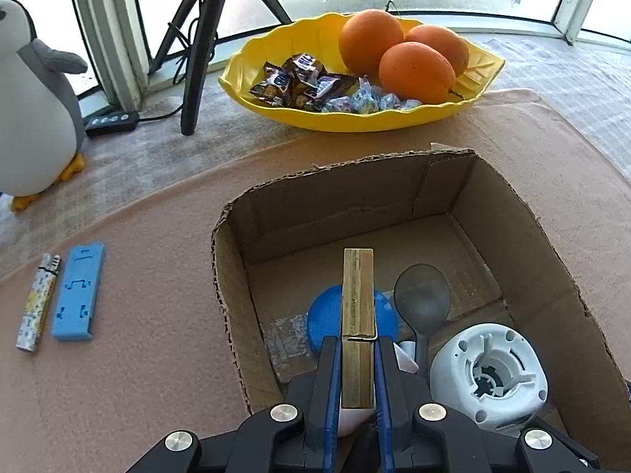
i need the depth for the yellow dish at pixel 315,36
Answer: Looks like 335 millimetres.
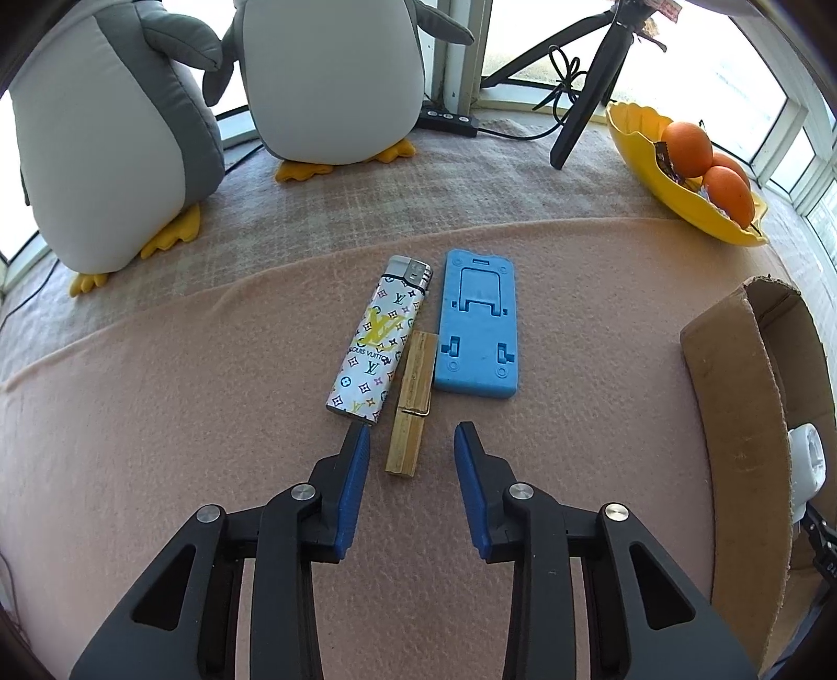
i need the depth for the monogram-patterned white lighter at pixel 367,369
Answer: Looks like 131 millimetres.
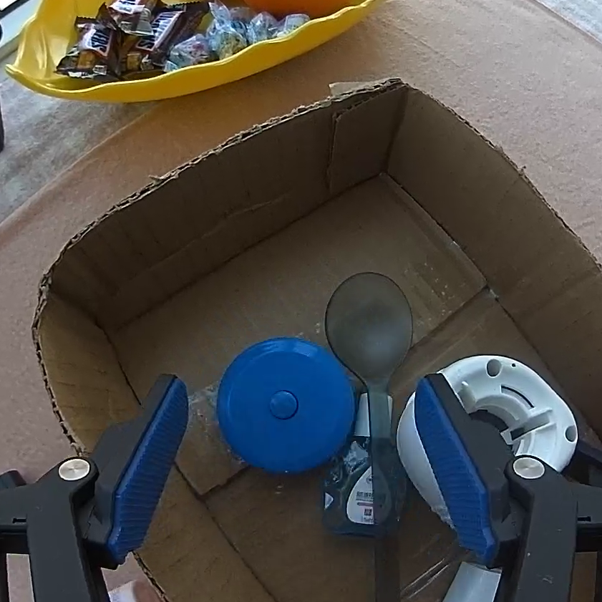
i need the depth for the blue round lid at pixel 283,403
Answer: Looks like 152 millimetres.
